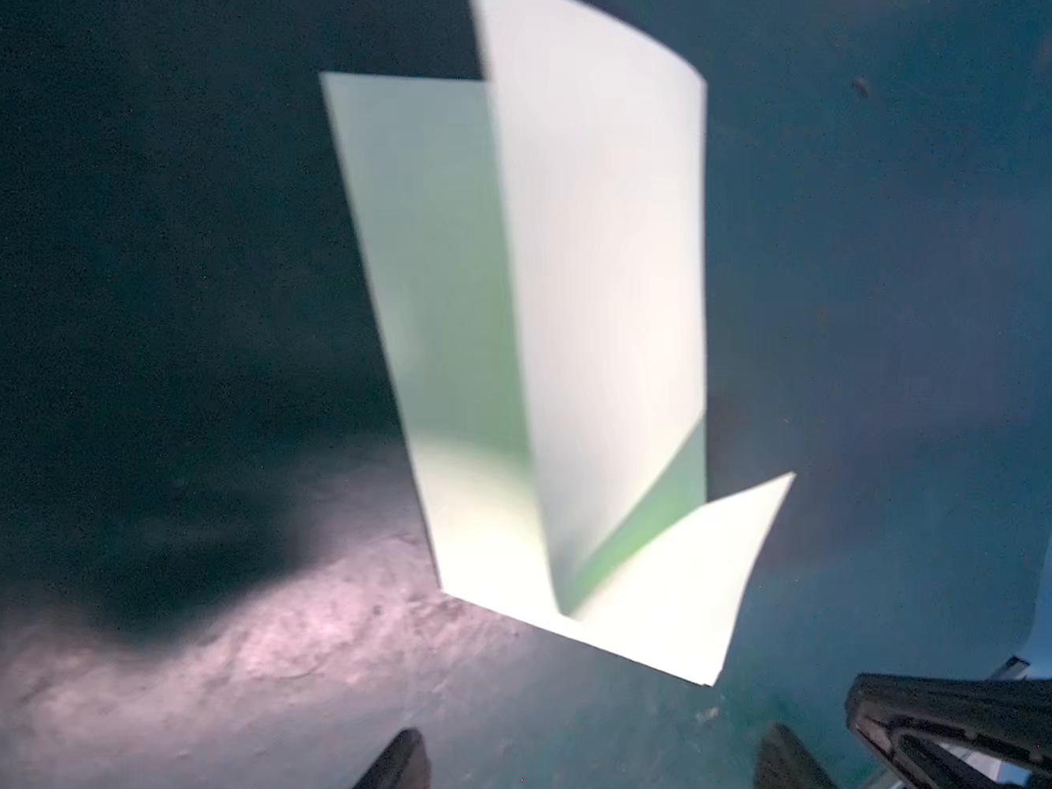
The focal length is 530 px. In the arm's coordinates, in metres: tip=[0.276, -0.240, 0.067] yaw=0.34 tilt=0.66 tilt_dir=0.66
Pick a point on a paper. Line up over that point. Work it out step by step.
Paper: at (524, 183)
Where the gripper would land: (447, 576)
Gap right in the image: about 0.025 m
Gap up in the image: about 0.093 m
Image right, in the arm's axes = (cos(yaw), sin(yaw)) = (cos(0.34), sin(0.34)) = (0.943, 0.333)
Image up, in the arm's axes = (-sin(yaw), cos(yaw)) = (-0.333, 0.943)
Move = gap right * image right + gap up * image up = 0.025 * (0.943, 0.333) + 0.093 * (-0.333, 0.943) = (-0.007, 0.096) m
New position = tip + move = (0.276, -0.240) + (-0.007, 0.096) = (0.269, -0.144) m
Distance to move = sqrt((-0.007)^2 + 0.096^2) = 0.096 m
Lined up to begin with (within 0.02 m)? 0.096 >= 0.02, so no
